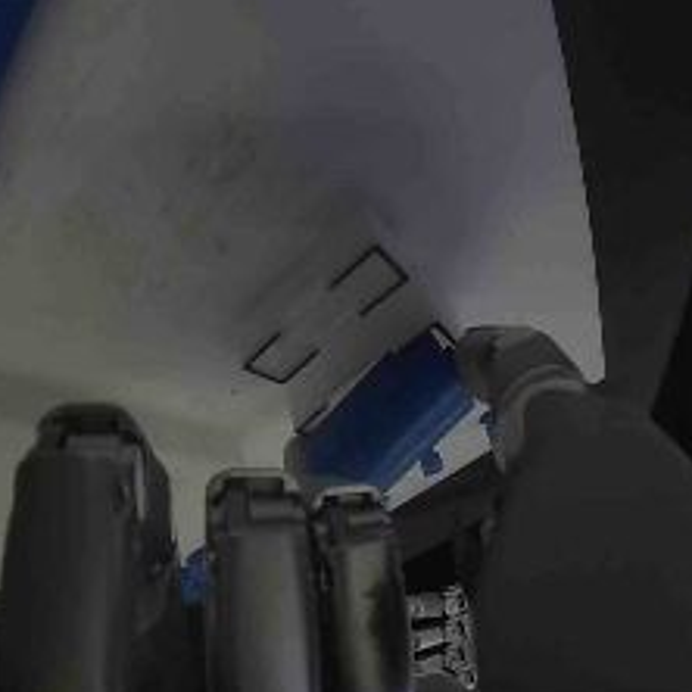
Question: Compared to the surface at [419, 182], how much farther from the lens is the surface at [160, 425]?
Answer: 4.0 centimetres

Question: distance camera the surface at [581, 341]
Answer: 23.4 centimetres

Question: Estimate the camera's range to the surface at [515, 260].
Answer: 15.7 centimetres

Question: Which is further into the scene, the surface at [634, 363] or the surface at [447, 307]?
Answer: the surface at [634, 363]

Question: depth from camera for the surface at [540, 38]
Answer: 9.2 centimetres

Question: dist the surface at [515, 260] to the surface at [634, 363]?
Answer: 24.0 centimetres

